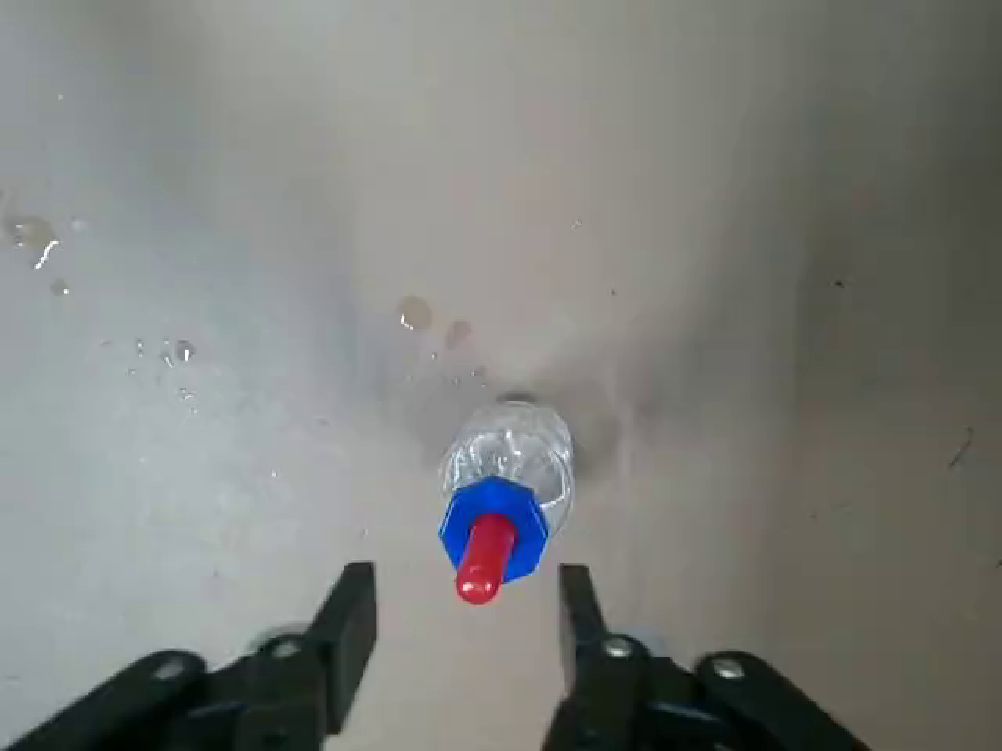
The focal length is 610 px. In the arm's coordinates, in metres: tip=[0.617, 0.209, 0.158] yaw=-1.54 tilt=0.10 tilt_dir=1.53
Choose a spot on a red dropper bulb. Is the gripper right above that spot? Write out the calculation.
Red dropper bulb: at (492, 532)
Spot straight below the gripper: (486, 543)
Error right in the image: about 0.001 m
Error up in the image: about 0.001 m
Image right, in the arm's axes = (cos(yaw), sin(yaw)) = (cos(-1.54), sin(-1.54)) = (0.031, -1.000)
Image up, in the arm's axes = (-sin(yaw), cos(yaw)) = (1.000, 0.031)
Move = error right * image right + error up * image up = 0.001 * (0.031, -1.000) + 0.001 * (1.000, 0.031) = (0.001, -0.001) m
Goal = tip + move = (0.617, 0.209) + (0.001, -0.001) = (0.618, 0.208) m
Distance to move = sqrt(0.001^2 + (-0.001)^2) = 0.001 m
Lined up (within 0.02 m)? 0.001 < 0.02, so yes
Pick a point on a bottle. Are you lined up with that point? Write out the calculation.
Bottle: at (509, 460)
Spot straight below the gripper: (486, 543)
Error right in the image: about 0.002 m
Error up in the image: about 0.014 m
Image right, in the arm's axes = (cos(yaw), sin(yaw)) = (cos(-1.54), sin(-1.54)) = (0.031, -1.000)
Image up, in the arm's axes = (-sin(yaw), cos(yaw)) = (1.000, 0.031)
Move = error right * image right + error up * image up = 0.002 * (0.031, -1.000) + 0.014 * (1.000, 0.031) = (0.014, -0.002) m
Goal = tip + move = (0.617, 0.209) + (0.014, -0.002) = (0.631, 0.207) m
Distance to move = sqrt(0.014^2 + (-0.002)^2) = 0.014 m
Lined up (within 0.02 m)? 0.014 < 0.02, so yes
